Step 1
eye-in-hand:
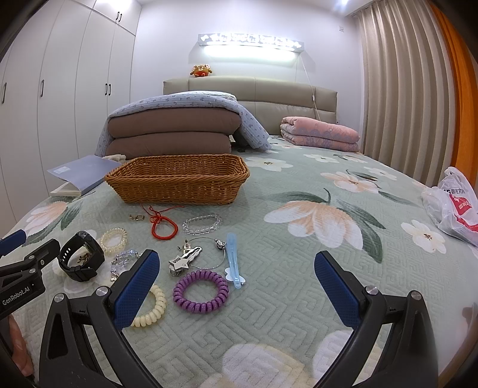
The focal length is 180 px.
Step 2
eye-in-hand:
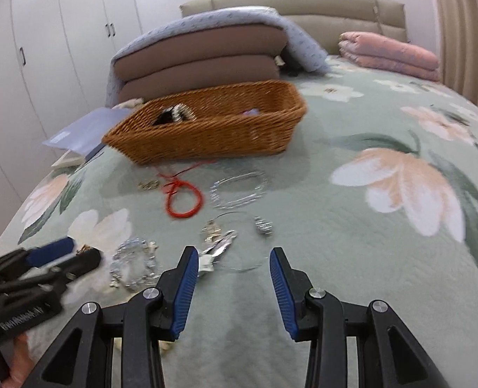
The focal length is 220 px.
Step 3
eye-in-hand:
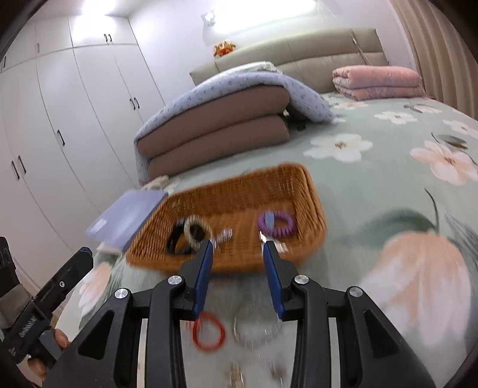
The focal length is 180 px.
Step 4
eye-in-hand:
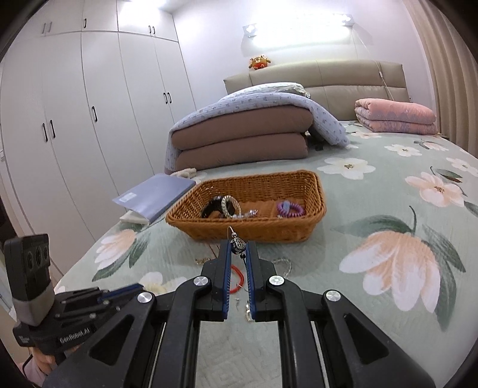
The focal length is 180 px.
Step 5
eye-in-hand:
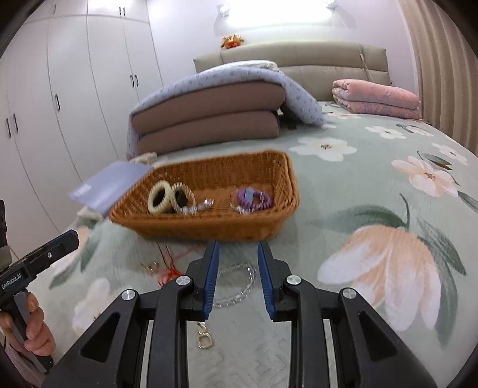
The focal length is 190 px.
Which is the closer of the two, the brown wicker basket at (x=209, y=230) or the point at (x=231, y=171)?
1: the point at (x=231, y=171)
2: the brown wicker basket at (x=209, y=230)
2
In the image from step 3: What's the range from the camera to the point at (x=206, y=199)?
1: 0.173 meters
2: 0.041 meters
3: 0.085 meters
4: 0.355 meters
4
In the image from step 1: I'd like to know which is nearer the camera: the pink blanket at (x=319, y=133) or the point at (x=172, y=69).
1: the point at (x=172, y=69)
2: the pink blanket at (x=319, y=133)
2
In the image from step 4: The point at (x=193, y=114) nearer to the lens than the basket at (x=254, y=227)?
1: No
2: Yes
1
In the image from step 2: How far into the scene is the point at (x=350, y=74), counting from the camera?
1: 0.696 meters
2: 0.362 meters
1
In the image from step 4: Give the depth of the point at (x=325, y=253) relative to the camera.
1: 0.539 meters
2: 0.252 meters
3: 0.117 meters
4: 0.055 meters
2
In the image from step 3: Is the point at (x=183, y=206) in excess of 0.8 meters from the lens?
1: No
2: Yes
1
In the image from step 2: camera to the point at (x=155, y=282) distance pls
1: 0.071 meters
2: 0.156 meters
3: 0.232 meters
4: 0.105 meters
2
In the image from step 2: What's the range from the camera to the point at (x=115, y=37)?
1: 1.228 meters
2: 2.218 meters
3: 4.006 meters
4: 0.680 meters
1
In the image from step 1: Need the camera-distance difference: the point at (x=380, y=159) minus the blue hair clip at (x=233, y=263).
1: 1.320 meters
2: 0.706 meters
1
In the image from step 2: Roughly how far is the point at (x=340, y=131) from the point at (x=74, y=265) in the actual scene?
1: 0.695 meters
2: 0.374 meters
2
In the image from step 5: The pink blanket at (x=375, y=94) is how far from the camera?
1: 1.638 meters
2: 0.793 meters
2
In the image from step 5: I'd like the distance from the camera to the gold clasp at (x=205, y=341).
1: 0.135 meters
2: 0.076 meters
1
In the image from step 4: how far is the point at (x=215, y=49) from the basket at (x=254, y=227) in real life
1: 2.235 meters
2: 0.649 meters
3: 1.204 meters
1
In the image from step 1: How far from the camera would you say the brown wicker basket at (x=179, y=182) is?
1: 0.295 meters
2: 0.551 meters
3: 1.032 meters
1
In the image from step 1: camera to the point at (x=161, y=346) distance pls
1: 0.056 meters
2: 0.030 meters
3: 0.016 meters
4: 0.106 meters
4
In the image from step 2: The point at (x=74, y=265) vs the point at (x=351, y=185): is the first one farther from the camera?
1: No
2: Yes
1
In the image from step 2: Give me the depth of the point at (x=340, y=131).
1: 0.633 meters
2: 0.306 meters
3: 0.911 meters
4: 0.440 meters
2
